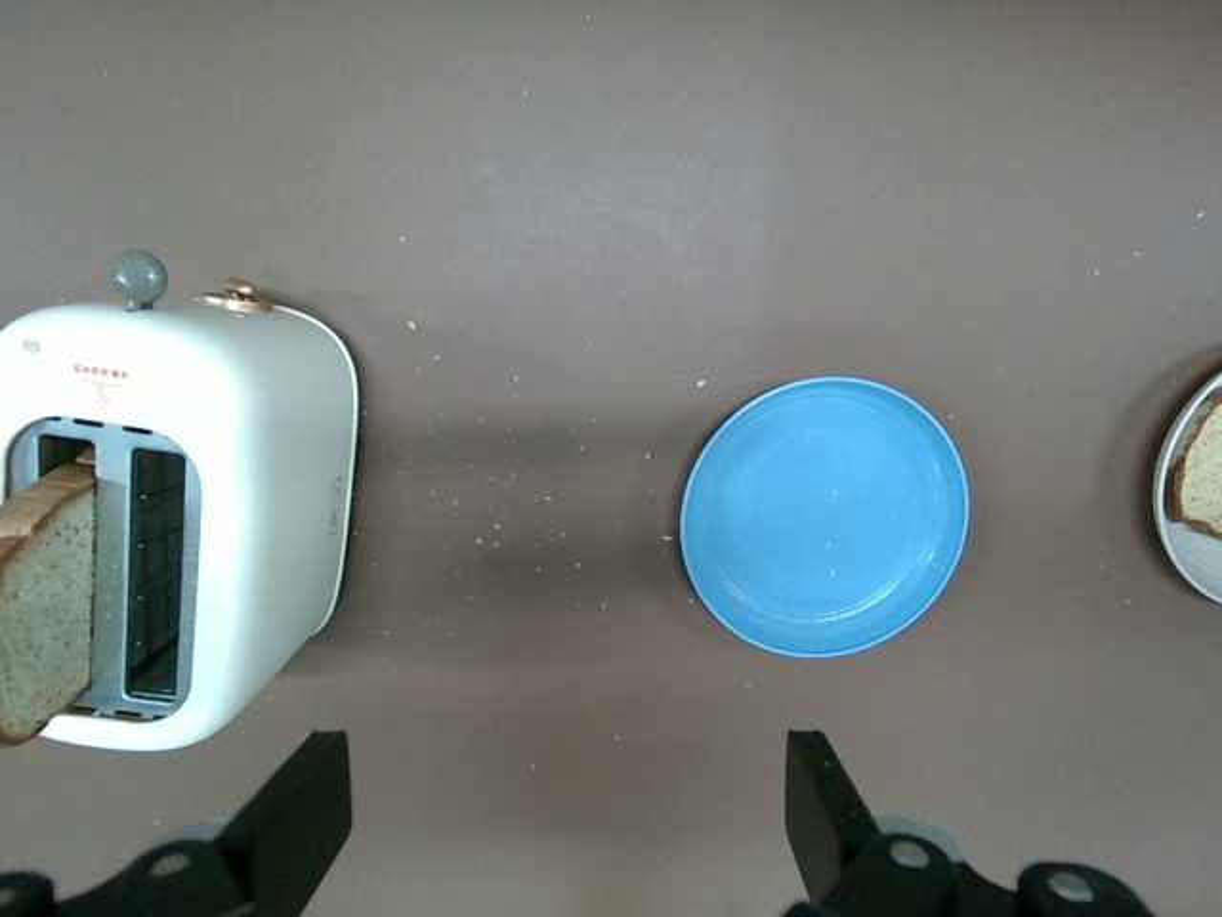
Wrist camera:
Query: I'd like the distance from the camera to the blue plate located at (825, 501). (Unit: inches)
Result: 20.6 in
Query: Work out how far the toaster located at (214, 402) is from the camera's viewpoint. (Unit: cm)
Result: 33.7 cm
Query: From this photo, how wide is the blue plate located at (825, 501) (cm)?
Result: 20.1 cm
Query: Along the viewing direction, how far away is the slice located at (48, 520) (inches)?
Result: 12.4 in
